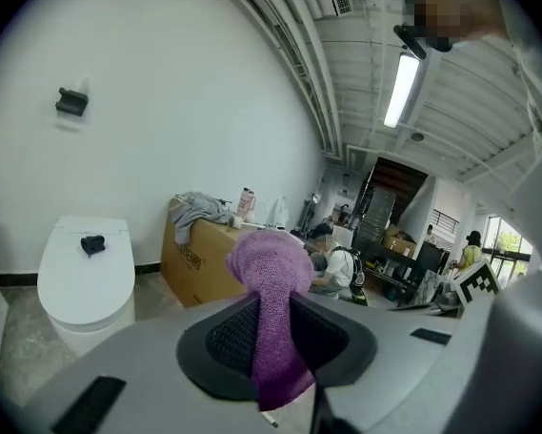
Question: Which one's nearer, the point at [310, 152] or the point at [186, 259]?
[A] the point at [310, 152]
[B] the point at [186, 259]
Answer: [B]

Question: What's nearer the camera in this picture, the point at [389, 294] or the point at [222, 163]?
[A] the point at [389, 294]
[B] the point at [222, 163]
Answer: [B]

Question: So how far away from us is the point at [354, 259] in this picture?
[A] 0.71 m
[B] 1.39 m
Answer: [B]

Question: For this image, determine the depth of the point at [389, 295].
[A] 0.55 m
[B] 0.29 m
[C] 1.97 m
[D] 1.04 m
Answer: [C]

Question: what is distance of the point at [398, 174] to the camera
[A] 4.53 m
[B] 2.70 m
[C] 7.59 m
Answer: [B]

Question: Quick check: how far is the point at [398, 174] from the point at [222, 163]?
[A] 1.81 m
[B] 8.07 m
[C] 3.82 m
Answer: [C]

